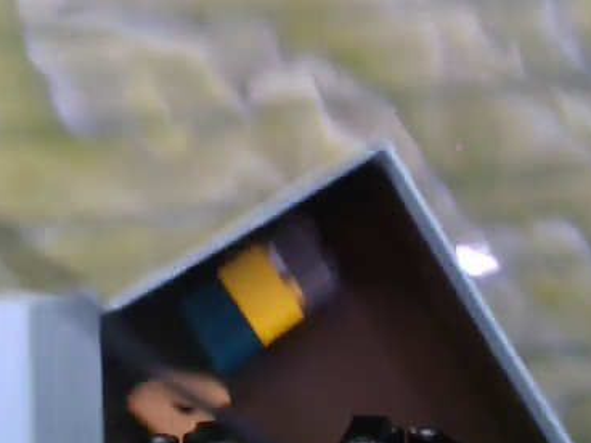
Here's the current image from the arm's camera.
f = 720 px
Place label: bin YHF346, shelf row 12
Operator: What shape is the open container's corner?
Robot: The container's corner looks roughly like a right angle.
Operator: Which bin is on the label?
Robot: The label says bin YHF346.
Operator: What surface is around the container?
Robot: It is a blurry, mottled surface in yellowish green and grey.
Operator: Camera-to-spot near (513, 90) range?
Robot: Depth: 12.5 in.
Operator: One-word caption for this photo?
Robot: Box
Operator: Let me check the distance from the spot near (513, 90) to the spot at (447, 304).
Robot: Around 3.9 in.
